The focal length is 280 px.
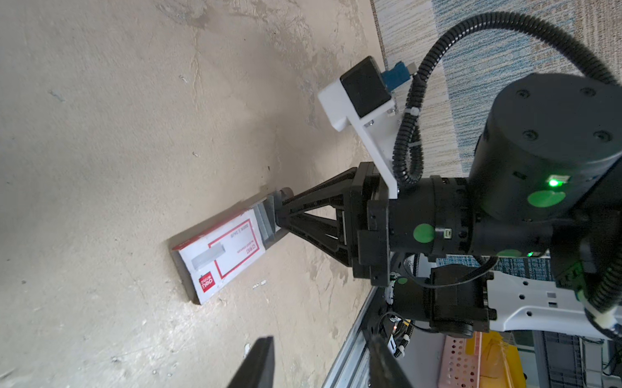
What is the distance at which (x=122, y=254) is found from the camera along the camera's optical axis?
169 millimetres

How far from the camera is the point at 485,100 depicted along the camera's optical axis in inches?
21.51

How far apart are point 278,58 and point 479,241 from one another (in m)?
0.253

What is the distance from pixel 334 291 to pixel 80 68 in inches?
11.77

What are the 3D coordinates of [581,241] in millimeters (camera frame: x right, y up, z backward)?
(164, -27, -163)

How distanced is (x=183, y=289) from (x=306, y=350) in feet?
0.511

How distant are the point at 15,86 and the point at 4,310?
0.326 feet

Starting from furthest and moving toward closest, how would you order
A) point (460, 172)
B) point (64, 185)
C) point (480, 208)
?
1. point (460, 172)
2. point (480, 208)
3. point (64, 185)

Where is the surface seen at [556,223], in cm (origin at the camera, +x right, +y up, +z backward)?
(15.9, -1.8, -17.4)

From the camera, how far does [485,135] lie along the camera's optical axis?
5.93 inches

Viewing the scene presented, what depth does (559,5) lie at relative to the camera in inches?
17.40

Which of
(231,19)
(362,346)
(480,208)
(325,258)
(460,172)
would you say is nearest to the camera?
(480,208)

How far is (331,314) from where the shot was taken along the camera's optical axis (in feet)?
1.088

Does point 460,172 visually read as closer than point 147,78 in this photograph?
No

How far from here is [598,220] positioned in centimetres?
15.2

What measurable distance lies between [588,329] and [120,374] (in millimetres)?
440

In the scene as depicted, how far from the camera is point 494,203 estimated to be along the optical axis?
163 millimetres

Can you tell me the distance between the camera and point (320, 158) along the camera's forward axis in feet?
1.133

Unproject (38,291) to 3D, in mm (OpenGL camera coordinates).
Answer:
(-133, -45, -140)

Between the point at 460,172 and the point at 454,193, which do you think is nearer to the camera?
the point at 454,193

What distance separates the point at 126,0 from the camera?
0.185 meters

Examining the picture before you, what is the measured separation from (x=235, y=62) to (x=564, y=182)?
25.0 centimetres

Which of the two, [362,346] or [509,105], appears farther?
[362,346]
